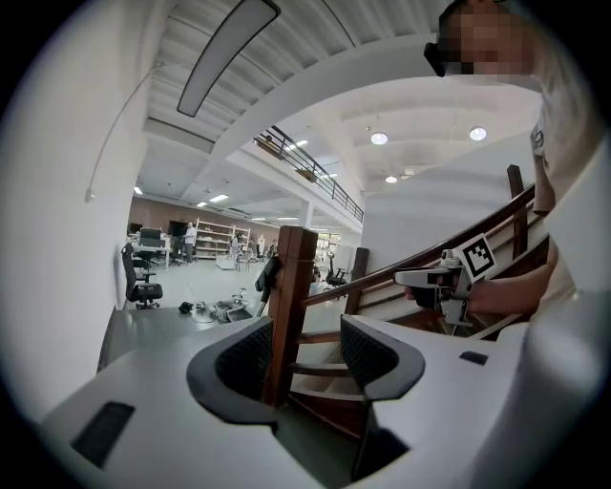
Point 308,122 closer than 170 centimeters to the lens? no
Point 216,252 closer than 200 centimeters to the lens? no
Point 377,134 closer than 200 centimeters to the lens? no
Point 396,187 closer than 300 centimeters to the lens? yes
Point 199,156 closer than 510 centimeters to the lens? yes
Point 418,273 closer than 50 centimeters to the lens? yes
